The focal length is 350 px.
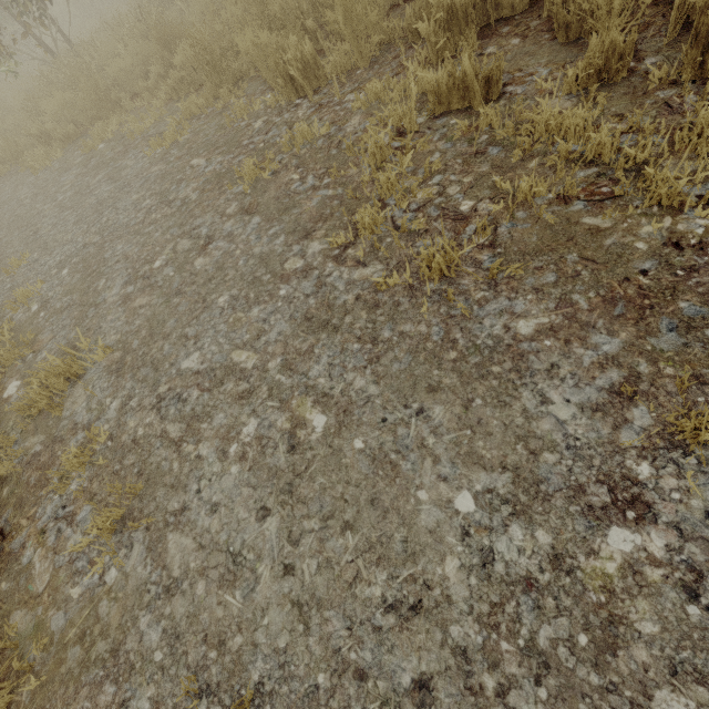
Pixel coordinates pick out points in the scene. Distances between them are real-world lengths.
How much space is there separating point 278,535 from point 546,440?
3.74ft

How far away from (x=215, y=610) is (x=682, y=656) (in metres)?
1.53

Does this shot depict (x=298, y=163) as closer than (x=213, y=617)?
No

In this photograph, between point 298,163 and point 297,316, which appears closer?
point 297,316

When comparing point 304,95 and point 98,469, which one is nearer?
point 98,469

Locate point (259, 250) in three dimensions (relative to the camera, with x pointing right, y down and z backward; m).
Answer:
(-0.71, -0.77, -2.64)

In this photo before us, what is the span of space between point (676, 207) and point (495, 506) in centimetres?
162

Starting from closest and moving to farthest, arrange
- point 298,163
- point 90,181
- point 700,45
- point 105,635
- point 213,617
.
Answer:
1. point 213,617
2. point 105,635
3. point 700,45
4. point 298,163
5. point 90,181

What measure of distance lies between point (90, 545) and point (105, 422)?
0.81 meters

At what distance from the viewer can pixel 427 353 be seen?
1698 millimetres

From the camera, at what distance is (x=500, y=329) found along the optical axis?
5.36 feet

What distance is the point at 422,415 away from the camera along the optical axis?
1545 millimetres

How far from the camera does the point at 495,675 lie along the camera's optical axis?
41.4 inches

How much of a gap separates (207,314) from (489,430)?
1962mm

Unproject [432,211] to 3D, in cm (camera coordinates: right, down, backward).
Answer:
(49, -90, -222)

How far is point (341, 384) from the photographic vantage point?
69.8 inches

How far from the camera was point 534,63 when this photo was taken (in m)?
2.69

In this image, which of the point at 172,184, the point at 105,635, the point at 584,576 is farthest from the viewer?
the point at 172,184

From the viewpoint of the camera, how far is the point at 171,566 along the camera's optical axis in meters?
1.58

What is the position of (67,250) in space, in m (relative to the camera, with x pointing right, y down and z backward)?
(-3.21, -1.16, -3.96)

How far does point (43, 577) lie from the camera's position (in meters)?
1.78

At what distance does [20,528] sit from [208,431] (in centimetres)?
125

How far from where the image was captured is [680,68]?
2043mm
